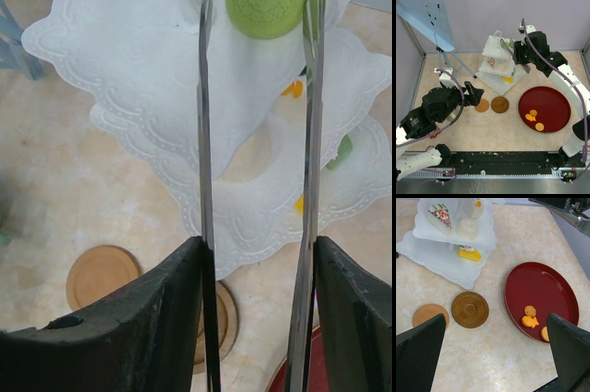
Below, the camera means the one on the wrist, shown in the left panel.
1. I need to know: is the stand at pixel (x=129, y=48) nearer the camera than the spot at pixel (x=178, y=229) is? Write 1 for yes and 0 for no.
1
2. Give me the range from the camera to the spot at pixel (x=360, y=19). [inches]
The camera sees the spot at pixel (x=360, y=19) at a depth of 18 in.
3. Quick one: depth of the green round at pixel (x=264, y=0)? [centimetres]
The range from the camera to the green round at pixel (x=264, y=0) is 21 cm.
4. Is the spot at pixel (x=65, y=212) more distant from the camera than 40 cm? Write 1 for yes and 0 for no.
1
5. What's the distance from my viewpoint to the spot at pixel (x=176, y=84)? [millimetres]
The distance from the camera to the spot at pixel (x=176, y=84) is 220 mm.
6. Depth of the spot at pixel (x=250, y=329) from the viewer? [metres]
The distance between the lens and the spot at pixel (x=250, y=329) is 0.43 m.
